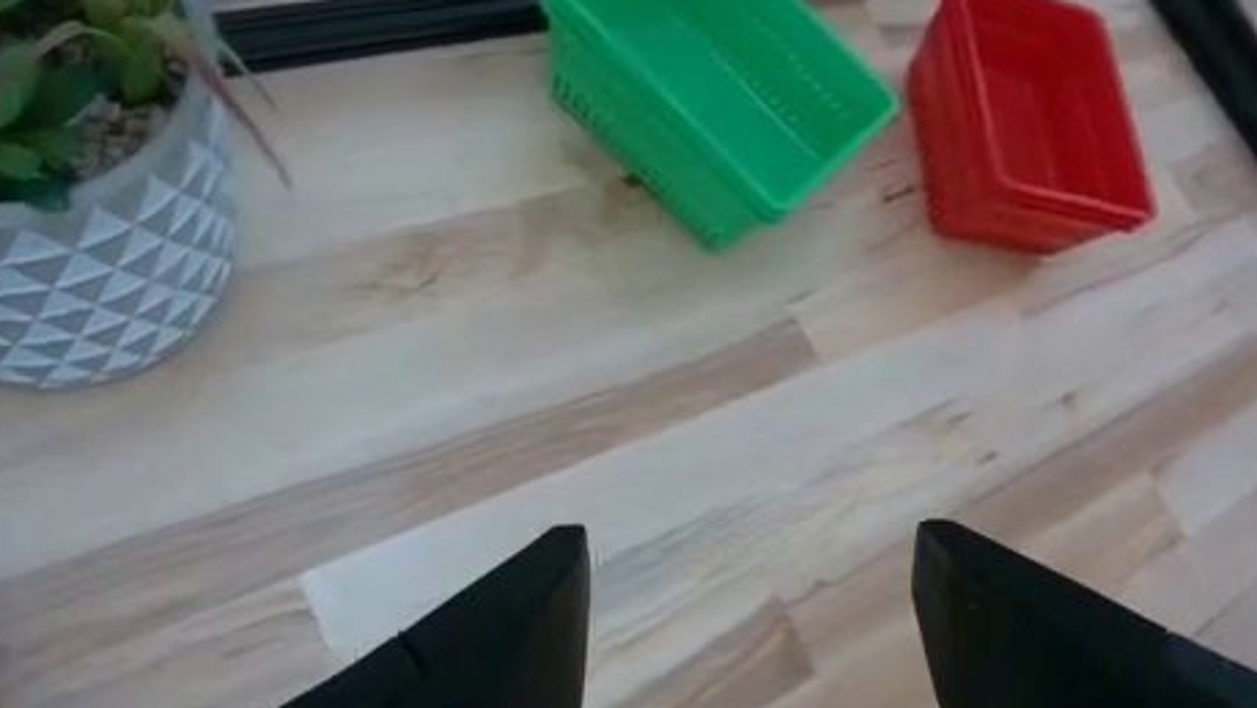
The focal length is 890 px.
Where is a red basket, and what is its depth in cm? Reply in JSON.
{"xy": [1033, 105], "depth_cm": 58.6}
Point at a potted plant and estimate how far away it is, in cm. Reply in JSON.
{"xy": [4, 130], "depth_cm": 23.4}
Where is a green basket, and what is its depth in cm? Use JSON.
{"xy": [714, 59], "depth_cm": 50.0}
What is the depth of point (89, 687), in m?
0.308
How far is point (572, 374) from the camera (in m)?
0.415
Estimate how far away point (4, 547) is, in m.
0.313
